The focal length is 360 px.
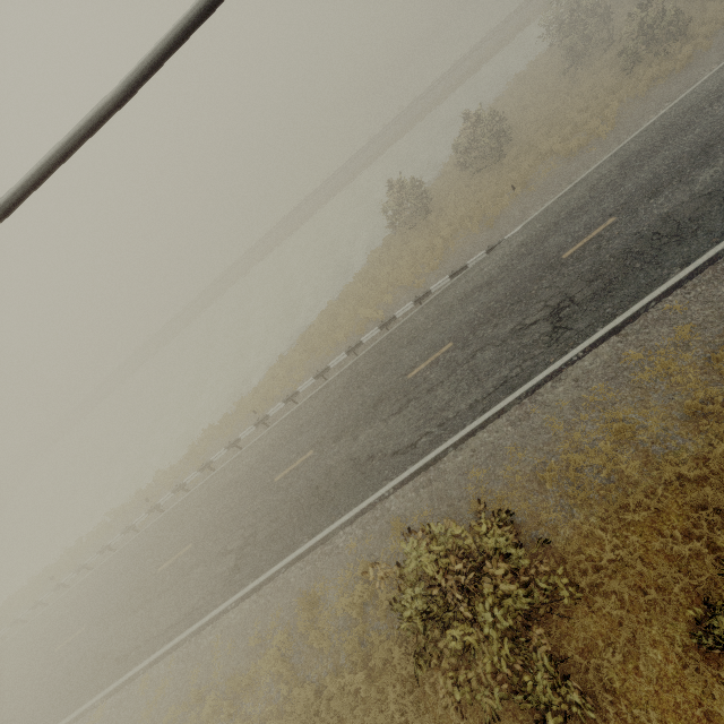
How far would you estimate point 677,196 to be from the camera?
12.3 metres

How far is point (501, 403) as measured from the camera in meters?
11.6

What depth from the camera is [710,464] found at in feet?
26.1

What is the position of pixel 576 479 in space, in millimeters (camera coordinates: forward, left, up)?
(9258, -5482, -2994)

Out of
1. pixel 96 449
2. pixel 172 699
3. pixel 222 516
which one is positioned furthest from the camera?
pixel 96 449

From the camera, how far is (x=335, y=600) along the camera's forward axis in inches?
439

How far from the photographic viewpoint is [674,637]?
6859mm

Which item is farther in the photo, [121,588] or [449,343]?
[121,588]

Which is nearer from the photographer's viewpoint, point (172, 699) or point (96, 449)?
point (172, 699)

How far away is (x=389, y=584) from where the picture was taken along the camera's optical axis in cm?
1046

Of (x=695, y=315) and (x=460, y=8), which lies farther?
(x=460, y=8)

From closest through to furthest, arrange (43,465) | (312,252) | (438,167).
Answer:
(438,167) → (312,252) → (43,465)

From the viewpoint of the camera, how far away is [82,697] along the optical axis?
1499cm

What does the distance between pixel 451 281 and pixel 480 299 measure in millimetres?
2524

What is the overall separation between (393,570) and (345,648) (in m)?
3.87

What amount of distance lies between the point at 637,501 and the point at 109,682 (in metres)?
20.2

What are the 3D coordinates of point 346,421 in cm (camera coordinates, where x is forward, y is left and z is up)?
(1538, 65, -252)

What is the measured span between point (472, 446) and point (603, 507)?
3739 mm

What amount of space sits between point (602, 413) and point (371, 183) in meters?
32.4

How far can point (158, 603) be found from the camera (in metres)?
15.6

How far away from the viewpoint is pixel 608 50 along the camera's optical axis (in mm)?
22094
